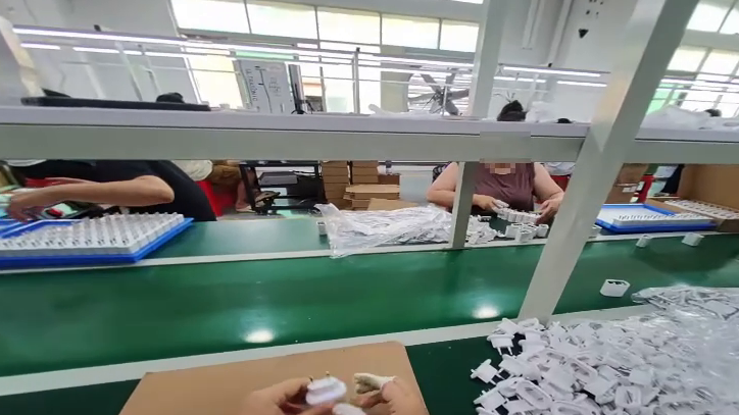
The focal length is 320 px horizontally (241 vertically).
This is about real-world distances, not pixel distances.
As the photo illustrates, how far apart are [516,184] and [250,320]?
1.220 m

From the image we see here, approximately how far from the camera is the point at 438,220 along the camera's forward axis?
104.3 cm

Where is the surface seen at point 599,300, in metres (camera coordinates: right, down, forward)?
(0.543, 0.283, 0.646)

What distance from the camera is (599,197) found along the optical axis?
0.403 m

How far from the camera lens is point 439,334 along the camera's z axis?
0.519 meters

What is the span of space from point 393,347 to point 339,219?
64.2 cm

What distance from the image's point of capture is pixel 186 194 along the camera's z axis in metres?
1.388

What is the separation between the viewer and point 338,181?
3.278 m

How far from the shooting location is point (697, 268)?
0.816 m

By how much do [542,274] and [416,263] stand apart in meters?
0.411

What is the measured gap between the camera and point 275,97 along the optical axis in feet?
10.299

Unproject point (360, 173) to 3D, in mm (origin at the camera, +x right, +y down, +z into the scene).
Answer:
(-63, -415, 3317)

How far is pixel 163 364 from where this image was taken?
0.488 metres

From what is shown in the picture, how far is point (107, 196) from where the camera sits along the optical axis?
3.314 feet

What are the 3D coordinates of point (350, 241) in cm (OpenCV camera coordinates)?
(-5.3, 13.3, 94.5)
